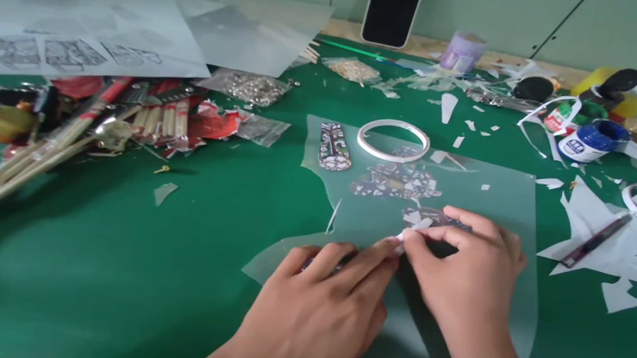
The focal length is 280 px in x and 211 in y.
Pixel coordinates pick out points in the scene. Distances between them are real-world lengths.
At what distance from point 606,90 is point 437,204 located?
37.0 cm

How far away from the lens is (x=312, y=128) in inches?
13.60

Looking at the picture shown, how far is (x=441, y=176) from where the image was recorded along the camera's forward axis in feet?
1.000

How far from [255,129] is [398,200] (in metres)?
0.187

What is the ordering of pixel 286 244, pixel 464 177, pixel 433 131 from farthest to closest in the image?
pixel 433 131 > pixel 464 177 > pixel 286 244

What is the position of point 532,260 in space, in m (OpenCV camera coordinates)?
(0.209, 0.105, 0.237)

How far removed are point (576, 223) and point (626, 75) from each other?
29.4 cm

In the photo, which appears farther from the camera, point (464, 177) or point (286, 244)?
point (464, 177)

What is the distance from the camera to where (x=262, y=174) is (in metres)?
0.295

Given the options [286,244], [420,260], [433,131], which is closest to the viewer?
[420,260]

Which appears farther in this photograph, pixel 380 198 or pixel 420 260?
pixel 380 198

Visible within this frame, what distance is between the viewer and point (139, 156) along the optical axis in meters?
0.306

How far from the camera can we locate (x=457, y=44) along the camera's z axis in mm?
423

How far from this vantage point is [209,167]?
0.299m

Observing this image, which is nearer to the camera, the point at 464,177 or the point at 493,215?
the point at 493,215

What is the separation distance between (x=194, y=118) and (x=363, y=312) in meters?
0.308

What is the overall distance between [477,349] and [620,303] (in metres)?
0.190

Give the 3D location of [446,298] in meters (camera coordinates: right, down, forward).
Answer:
(0.089, 0.110, 0.173)

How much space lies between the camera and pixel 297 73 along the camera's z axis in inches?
16.36

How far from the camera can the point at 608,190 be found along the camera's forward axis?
30.6 centimetres

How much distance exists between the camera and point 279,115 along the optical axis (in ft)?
1.170

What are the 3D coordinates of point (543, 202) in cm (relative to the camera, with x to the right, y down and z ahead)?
(26.2, 3.5, 28.8)

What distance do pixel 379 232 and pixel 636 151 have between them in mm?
408
